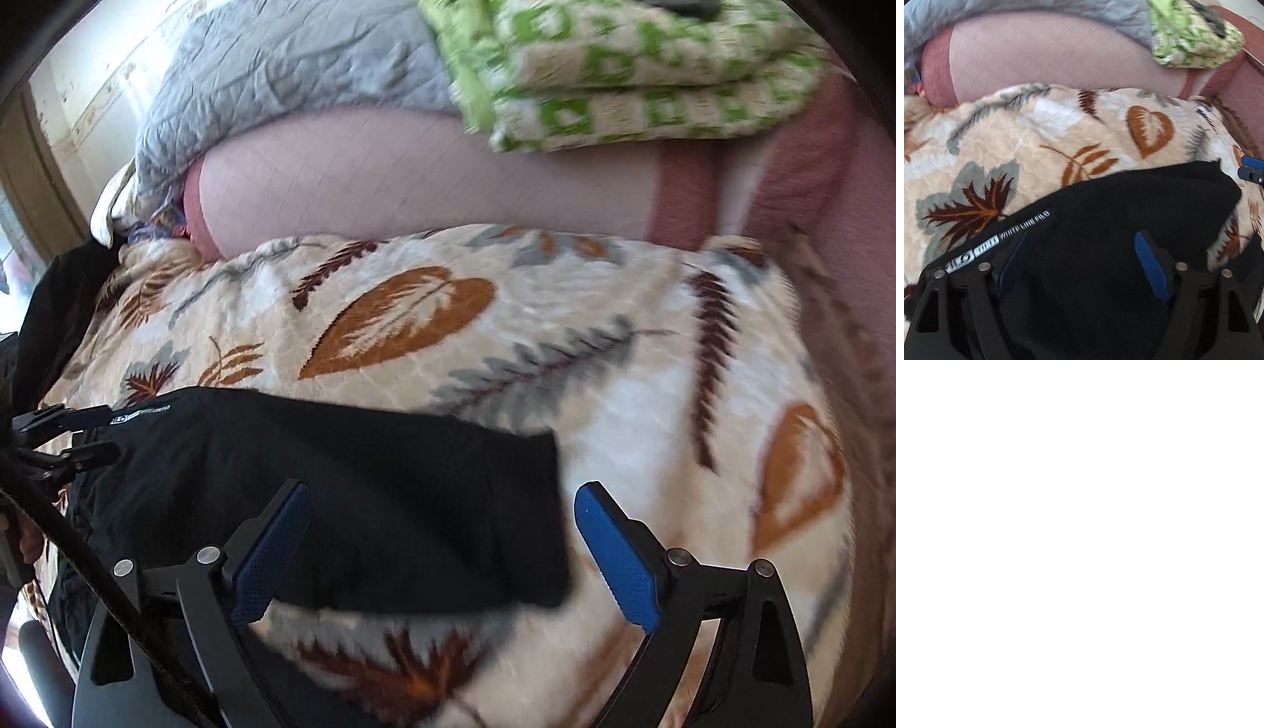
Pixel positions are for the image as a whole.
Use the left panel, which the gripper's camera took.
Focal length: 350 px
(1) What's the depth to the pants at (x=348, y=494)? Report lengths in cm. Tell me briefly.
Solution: Somewhere near 18.5 cm.
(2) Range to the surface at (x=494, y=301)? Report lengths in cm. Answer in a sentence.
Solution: I'd estimate 27.9 cm.
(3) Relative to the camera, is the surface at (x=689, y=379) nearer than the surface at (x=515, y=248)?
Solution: yes
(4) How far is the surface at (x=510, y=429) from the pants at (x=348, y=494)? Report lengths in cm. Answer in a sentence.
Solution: That's roughly 10.5 cm.
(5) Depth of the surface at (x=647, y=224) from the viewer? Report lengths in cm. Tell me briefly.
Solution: Depth: 30.7 cm.
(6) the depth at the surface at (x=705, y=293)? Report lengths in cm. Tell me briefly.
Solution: Roughly 25.2 cm from the viewpoint.
